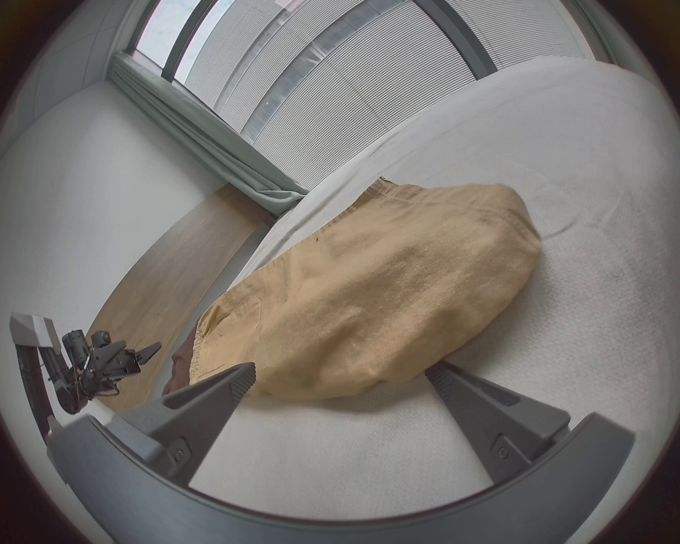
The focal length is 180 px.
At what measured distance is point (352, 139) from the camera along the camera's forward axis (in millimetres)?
934

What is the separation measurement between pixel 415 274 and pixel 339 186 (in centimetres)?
50.7

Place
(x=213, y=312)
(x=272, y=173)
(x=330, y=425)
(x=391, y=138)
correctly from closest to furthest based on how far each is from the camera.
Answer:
(x=330, y=425) < (x=213, y=312) < (x=391, y=138) < (x=272, y=173)

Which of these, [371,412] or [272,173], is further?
[272,173]

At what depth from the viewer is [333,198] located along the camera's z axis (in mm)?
449

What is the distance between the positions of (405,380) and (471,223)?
0.271 feet

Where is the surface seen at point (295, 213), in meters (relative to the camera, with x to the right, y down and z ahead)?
(-0.204, -0.278, 0.829)

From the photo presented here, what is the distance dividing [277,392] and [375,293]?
0.360 ft

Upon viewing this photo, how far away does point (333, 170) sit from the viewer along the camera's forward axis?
1.06 meters

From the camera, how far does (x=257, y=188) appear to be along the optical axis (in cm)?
108.8

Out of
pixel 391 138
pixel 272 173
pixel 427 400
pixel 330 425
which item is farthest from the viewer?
pixel 272 173

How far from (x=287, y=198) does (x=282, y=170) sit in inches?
7.60

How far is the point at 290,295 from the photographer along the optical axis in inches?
8.82

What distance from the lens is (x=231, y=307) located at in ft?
1.03

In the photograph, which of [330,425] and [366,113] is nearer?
[330,425]

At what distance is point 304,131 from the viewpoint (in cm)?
92.4

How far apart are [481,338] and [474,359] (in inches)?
0.40

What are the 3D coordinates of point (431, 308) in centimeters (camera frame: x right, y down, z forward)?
(3.9, 1.5, 7.1)

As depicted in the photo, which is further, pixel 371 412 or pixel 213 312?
pixel 213 312

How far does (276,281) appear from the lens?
27.6 centimetres

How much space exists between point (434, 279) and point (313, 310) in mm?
67

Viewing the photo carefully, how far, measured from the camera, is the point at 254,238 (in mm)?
1152

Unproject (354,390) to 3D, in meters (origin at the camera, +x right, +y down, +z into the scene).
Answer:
(0.008, 0.063, 0.088)
